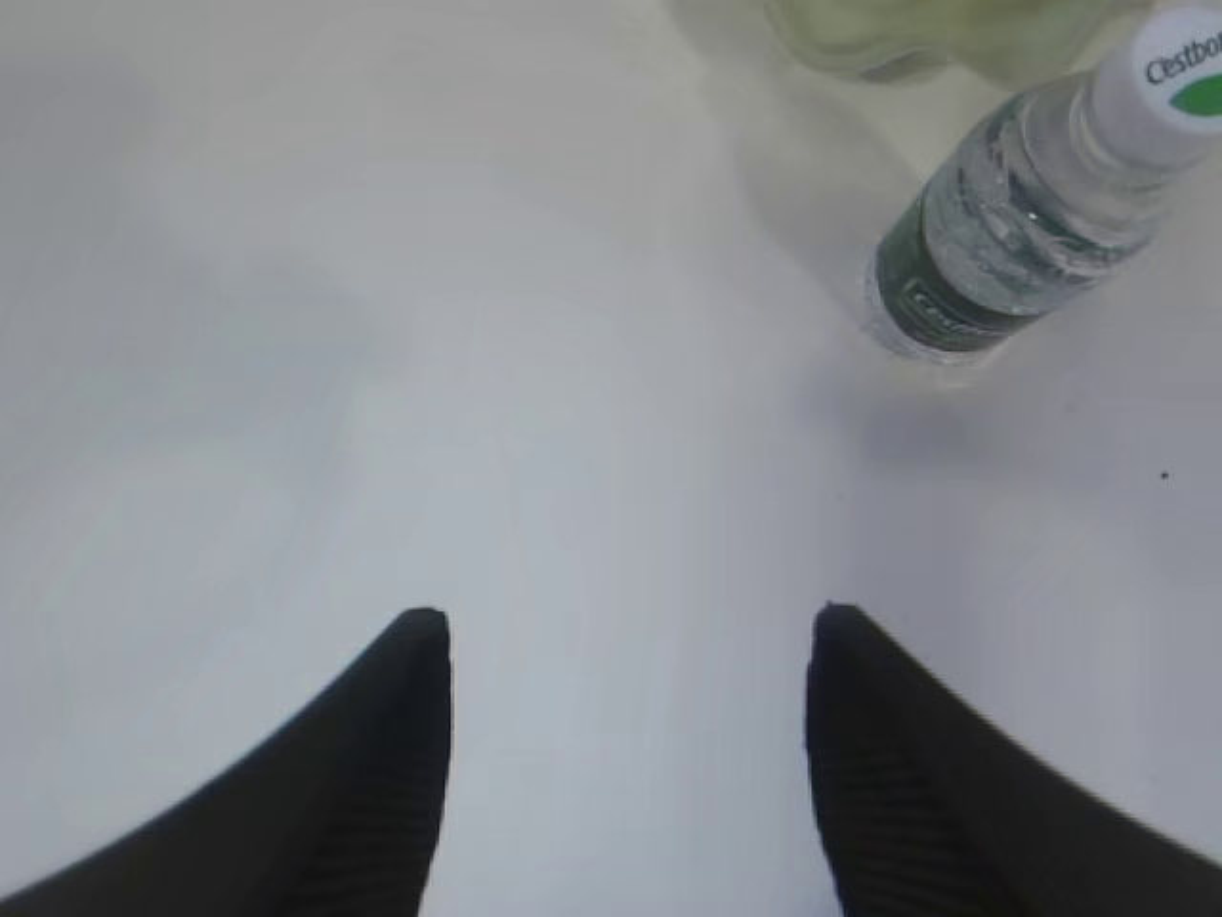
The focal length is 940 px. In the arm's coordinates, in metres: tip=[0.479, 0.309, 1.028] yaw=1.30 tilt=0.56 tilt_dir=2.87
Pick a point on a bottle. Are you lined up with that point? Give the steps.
Bottle: at (1051, 195)
Spot straight below the gripper: (618, 628)
Error right in the picture ≈ 0.113 m
Error up in the picture ≈ 0.117 m
Picture right, in the arm's axes = (cos(yaw), sin(yaw)) = (cos(1.30), sin(1.30)) = (0.267, 0.964)
Picture up, in the arm's axes = (-sin(yaw), cos(yaw)) = (-0.964, 0.267)
Move = error right × picture right + error up × picture up = 0.113 × (0.267, 0.964) + 0.117 × (-0.964, 0.267) = (-0.083, 0.140) m
New position = tip + move = (0.479, 0.309) + (-0.083, 0.140) = (0.396, 0.449) m
Distance to move = √((-0.083)² + 0.140²) = 0.163 m
Lined up (within 0.02 m)? 0.163 ≥ 0.02, so no
